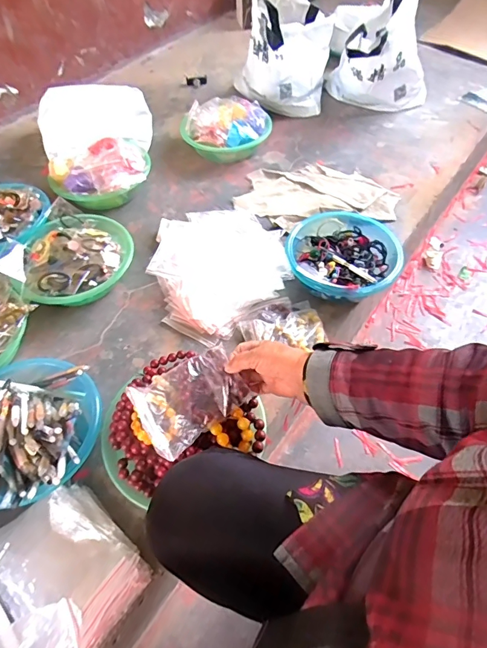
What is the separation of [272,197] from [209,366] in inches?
23.17

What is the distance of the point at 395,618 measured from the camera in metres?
0.211

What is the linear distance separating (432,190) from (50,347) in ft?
3.153

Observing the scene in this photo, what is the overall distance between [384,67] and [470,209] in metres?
0.487

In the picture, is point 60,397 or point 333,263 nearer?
point 60,397

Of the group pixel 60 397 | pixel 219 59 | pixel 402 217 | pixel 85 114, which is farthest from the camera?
pixel 219 59

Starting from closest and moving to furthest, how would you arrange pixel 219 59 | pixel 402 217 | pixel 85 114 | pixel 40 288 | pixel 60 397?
pixel 60 397 → pixel 40 288 → pixel 402 217 → pixel 85 114 → pixel 219 59

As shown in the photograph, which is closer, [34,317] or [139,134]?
[34,317]

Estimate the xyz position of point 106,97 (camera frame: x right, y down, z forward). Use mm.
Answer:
(-413, -682, 1233)

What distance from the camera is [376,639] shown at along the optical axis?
0.209m

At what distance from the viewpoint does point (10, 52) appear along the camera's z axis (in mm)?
1225

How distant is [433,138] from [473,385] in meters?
1.051

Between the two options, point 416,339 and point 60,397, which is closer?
point 60,397

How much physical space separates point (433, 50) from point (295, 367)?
5.234 ft

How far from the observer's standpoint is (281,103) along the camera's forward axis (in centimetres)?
124.2

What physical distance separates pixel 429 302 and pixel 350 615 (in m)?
0.918

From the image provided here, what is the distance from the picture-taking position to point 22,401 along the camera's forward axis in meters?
0.636

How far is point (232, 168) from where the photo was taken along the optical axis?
1.111 m

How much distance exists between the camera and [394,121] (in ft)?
4.015

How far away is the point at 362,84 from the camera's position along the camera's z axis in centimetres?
116.8

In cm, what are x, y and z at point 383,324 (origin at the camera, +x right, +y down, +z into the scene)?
(35.0, 0.2, 102.2)

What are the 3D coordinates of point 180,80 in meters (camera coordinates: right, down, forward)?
(-0.221, -0.854, 1.436)

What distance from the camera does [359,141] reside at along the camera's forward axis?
117.3cm
